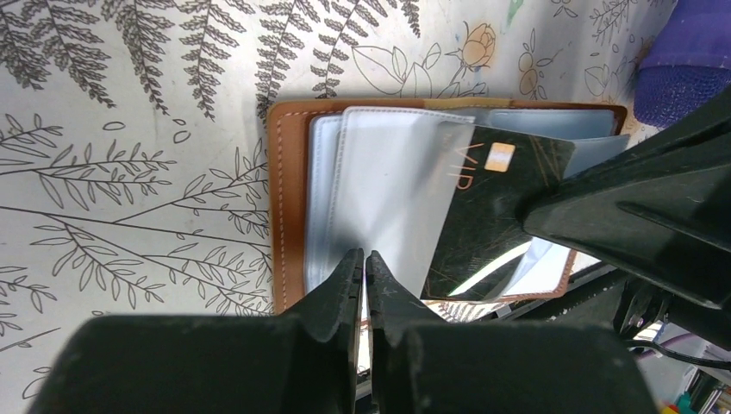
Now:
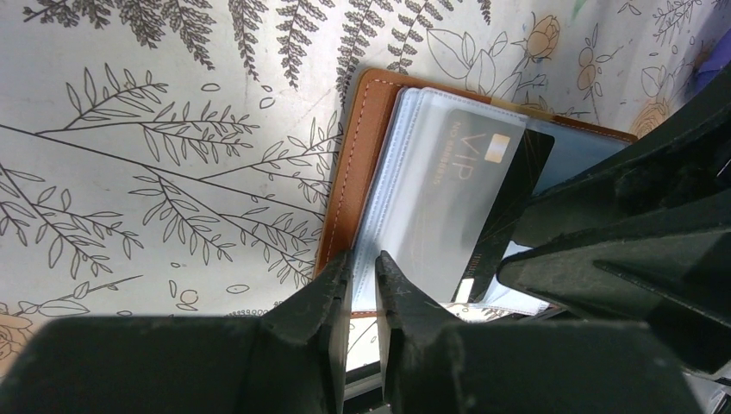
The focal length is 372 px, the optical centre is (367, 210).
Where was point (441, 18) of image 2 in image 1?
[366, 34]
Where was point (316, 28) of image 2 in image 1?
[228, 55]
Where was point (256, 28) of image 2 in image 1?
[158, 60]
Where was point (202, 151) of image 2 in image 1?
[113, 193]
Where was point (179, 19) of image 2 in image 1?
[66, 57]
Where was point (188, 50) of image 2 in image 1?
[81, 89]
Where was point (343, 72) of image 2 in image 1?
[264, 98]
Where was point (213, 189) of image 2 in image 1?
[131, 231]
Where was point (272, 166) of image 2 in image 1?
[196, 201]
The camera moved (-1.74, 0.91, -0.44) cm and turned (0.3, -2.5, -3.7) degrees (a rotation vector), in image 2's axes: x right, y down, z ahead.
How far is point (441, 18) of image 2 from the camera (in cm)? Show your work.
In image 1: (366, 34)
Lens distortion: small
Corrected for the turn = (366, 34) rotated by (-0.3, 2.5, 3.7) degrees = (394, 37)
Disparity in x = 394 - 441 = -47 px
Pixels from centre = 394 - 367 = 27 px
Depth = (focal length · move right - pixels from centre · move ahead) / disparity = (372 · (-1.74) - 27 · (-0.44)) / (-47) = (-647.28 - (-11.88)) / (-47) = -635.4 / (-47) = 13.5 cm
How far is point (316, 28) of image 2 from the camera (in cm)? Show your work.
In image 1: (228, 55)
Lens distortion: small
Corrected for the turn = (228, 55) rotated by (-0.3, 2.5, 3.7) degrees = (256, 52)
Disparity in x = 256 - 316 = -60 px
Pixels from centre = 256 - 367 = -111 px
Depth = (focal length · move right - pixels from centre · move ahead) / disparity = (372 · (-1.74) - (-111) · (-0.44)) / (-60) = (-647.28 - 48.84) / (-60) = -696.12 / (-60) = 11.6 cm
